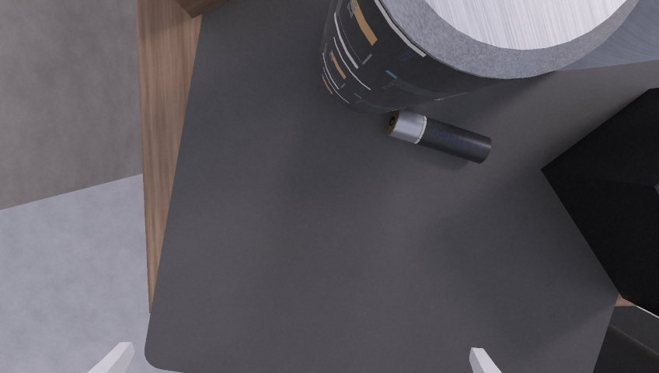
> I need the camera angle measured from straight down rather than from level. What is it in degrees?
9
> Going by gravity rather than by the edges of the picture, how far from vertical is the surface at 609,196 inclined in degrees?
0
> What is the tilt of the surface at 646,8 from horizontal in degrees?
88
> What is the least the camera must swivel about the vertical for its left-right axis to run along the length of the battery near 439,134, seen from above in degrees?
17
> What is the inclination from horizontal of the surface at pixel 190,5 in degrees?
90
